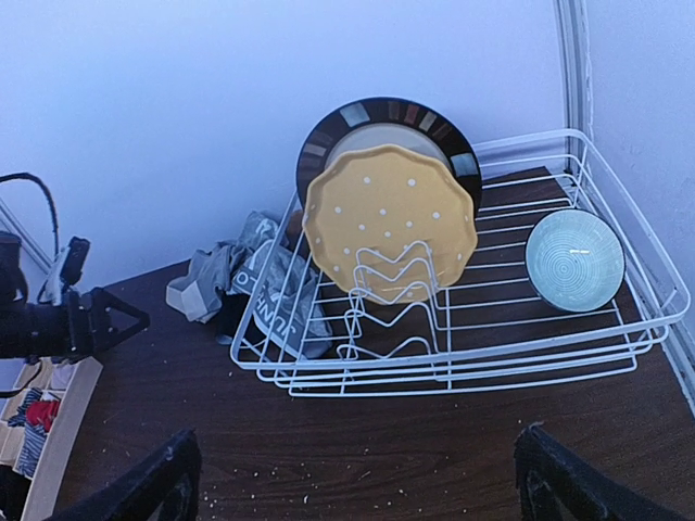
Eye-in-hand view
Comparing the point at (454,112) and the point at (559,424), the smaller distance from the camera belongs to the point at (559,424).
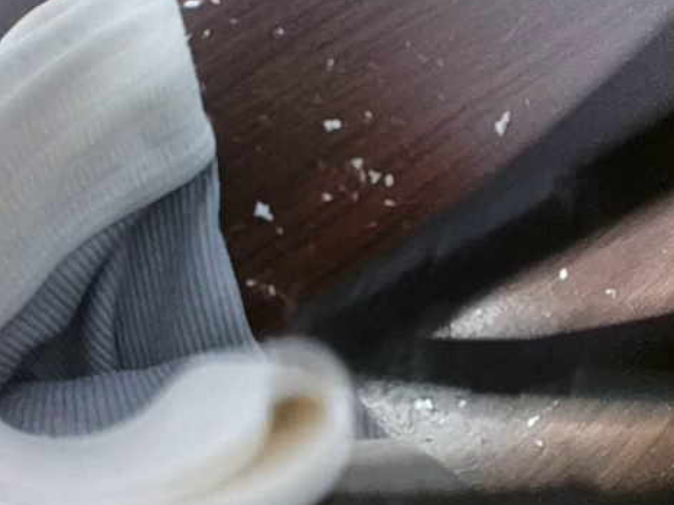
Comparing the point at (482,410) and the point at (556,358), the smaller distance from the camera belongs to the point at (556,358).
